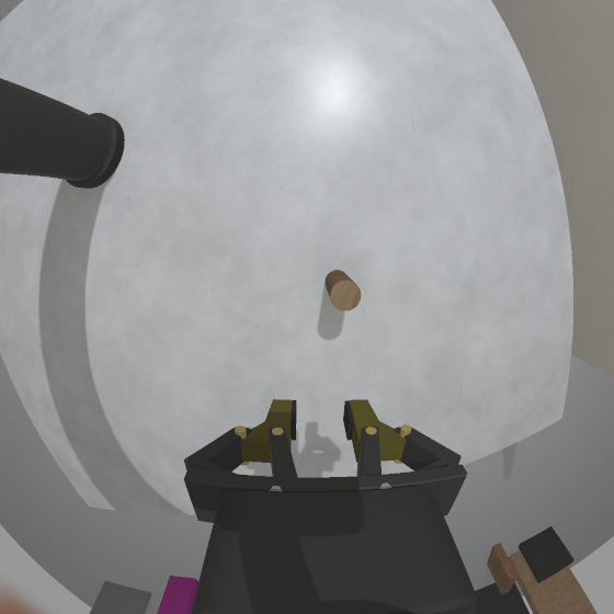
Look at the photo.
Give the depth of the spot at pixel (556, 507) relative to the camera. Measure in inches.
about 50.9 in
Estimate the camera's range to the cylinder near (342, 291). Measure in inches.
about 9.1 in
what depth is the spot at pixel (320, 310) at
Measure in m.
about 0.307 m
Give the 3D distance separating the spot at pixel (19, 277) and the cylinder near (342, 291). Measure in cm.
about 45.0 cm
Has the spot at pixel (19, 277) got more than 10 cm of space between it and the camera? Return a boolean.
true
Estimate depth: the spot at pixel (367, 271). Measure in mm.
about 297 mm
